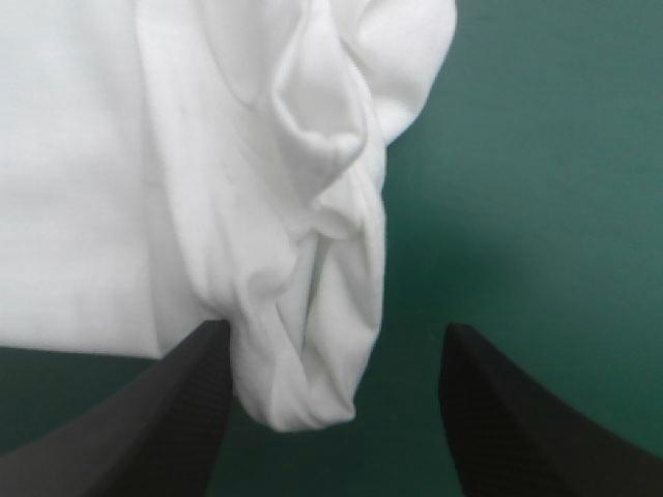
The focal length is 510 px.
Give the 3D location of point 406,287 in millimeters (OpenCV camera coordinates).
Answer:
(22, 18, 148)

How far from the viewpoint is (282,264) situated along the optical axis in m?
0.13

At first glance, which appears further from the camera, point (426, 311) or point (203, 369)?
point (426, 311)

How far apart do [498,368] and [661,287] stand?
0.08 m

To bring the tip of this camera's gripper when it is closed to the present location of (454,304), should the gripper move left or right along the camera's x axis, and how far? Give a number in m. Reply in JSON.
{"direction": "right", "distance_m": 0.034}

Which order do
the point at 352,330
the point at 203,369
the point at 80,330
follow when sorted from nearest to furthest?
the point at 203,369 < the point at 352,330 < the point at 80,330

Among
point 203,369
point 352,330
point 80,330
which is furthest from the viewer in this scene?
point 80,330

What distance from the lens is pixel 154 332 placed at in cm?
15.0

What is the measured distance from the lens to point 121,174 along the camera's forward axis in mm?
146

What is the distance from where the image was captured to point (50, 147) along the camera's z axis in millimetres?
146

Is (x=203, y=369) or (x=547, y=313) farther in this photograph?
(x=547, y=313)

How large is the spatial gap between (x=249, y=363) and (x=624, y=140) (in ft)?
0.38

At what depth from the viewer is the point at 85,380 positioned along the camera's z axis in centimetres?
15.7

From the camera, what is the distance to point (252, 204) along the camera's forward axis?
130mm

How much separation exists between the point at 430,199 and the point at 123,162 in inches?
3.42

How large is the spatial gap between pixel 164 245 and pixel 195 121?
0.03m

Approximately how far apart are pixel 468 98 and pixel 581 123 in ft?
0.10

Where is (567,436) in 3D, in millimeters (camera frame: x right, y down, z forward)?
(35, 31, 75)

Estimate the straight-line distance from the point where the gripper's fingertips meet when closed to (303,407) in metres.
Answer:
0.02

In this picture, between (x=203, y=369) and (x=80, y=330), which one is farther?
(x=80, y=330)

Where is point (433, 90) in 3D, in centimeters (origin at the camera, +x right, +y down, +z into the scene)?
(2.8, -3.6, 13.8)

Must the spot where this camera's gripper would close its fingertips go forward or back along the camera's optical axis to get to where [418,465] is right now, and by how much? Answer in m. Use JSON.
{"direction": "forward", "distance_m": 0.034}

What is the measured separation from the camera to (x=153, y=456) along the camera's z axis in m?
0.07

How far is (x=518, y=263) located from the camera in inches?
5.70

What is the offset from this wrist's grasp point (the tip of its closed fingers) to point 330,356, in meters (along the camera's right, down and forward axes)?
(-0.001, 0.000, 0.004)

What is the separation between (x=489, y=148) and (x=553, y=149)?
0.056 feet

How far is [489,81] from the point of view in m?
0.14
